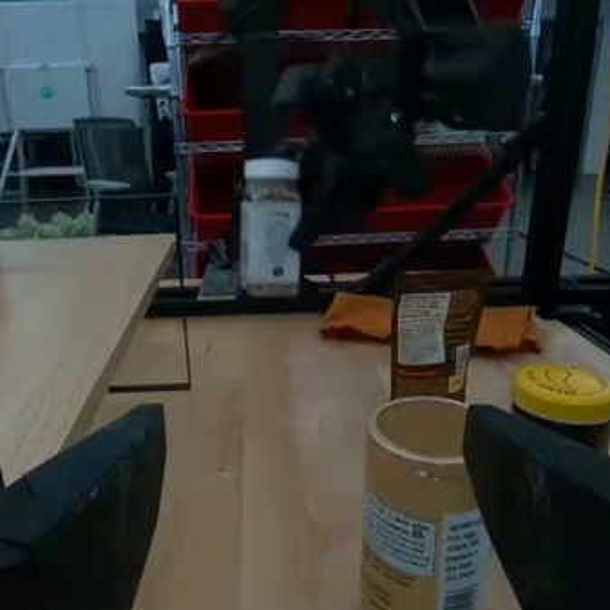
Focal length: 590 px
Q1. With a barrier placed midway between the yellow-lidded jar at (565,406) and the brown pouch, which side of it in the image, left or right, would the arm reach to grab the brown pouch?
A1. Left

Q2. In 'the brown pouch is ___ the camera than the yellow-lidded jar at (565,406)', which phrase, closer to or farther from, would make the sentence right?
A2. Farther from

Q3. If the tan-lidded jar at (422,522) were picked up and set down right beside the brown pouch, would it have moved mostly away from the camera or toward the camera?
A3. Away from the camera

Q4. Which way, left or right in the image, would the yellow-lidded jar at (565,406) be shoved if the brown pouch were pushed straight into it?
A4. Right

